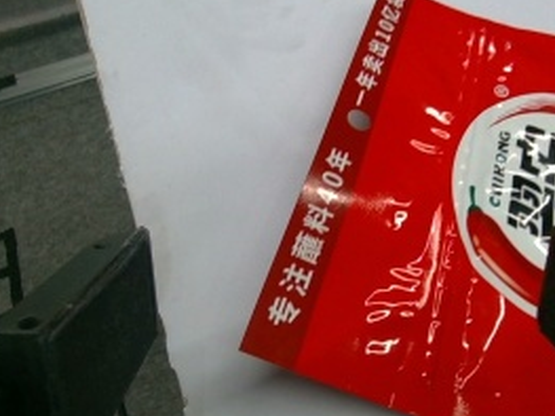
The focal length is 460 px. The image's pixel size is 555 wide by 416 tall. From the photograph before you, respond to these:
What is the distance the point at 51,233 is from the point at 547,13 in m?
0.907

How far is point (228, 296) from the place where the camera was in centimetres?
13.9

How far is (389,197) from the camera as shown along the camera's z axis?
0.141 meters

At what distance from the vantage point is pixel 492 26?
7.15 inches

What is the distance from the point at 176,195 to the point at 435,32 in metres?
0.116

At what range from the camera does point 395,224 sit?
0.137 metres

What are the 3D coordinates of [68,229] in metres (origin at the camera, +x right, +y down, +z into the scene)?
(-0.404, 0.042, 0.904)

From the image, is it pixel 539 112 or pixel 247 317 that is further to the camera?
pixel 539 112

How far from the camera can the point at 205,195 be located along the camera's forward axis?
0.530 ft

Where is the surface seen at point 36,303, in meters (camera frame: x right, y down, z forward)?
(-0.036, 0.014, 0.069)

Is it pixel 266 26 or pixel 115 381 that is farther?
pixel 266 26

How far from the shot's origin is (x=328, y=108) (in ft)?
0.589

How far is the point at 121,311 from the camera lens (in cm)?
8.2

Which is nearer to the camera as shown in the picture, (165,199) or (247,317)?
(247,317)

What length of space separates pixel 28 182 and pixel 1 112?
0.815ft

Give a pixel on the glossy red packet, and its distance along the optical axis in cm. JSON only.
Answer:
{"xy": [484, 265], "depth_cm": 13.1}

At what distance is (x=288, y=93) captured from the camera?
18.6 cm

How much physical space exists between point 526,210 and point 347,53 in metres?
0.099
